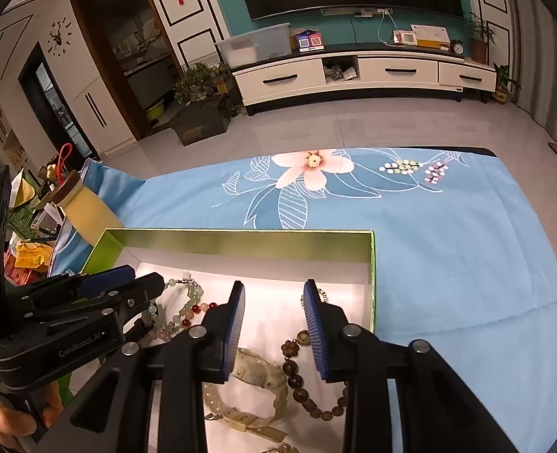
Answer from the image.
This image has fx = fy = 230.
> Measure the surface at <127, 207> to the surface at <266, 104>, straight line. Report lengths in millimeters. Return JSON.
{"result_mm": 1454}
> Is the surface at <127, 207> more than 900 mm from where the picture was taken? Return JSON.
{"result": false}
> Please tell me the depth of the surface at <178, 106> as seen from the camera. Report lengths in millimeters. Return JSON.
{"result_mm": 2587}
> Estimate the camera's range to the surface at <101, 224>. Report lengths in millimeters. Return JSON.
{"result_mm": 289}
